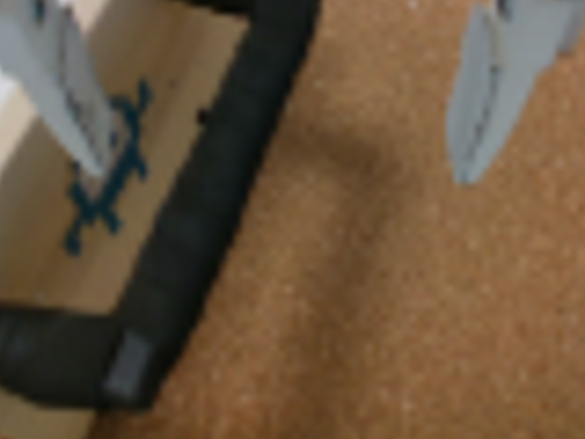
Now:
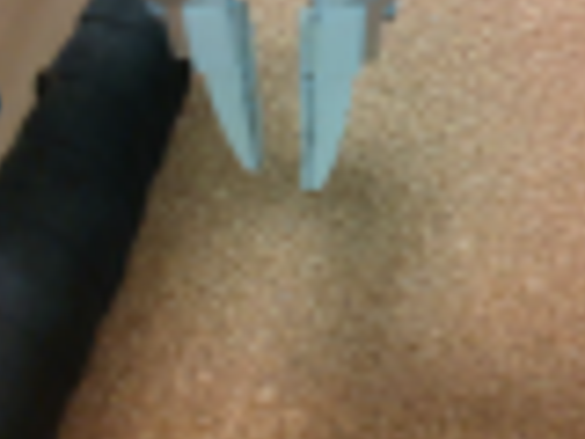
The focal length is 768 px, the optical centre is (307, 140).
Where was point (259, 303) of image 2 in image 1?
[291, 232]
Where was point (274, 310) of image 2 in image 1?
[300, 239]
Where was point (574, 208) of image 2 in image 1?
[513, 197]
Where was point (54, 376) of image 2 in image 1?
[214, 282]
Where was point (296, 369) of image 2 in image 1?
[311, 279]
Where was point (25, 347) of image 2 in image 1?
[206, 268]
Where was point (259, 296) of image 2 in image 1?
[291, 227]
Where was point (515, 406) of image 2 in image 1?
[447, 321]
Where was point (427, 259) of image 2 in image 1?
[408, 219]
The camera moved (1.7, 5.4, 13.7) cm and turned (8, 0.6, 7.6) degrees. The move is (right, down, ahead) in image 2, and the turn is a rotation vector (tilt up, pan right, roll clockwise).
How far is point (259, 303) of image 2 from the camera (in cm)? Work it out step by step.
Same point in image 1: (291, 232)
Lens distortion: small
Corrected for the turn = (291, 232) rotated by (-8, -0.6, -7.6) degrees = (302, 345)
Shift in x = 302 - 259 = 43 px
Pixels from centre = 302 - 307 = -5 px
Depth = (focal length × move right - pixels from centre × move ahead) / shift = (768 × 1.7 - (-5) × 13.7) / 43 = (1305.6 - (-68.5)) / 43 = 1374.1 / 43 = 32.0 cm
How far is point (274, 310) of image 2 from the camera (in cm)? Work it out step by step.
Same point in image 1: (300, 239)
Lens distortion: small
Corrected for the turn = (300, 239) rotated by (-8, -0.6, -7.6) degrees = (312, 351)
Shift in y = 351 - 310 = 41 px
Pixels from centre = 351 - 140 = 211 px
Depth = (focal length × move down - pixels from centre × move ahead) / shift = (768 × 5.4 - 211 × 13.7) / 41 = (4147.2 - 2890.7) / 41 = 1256.5 / 41 = 30.6 cm
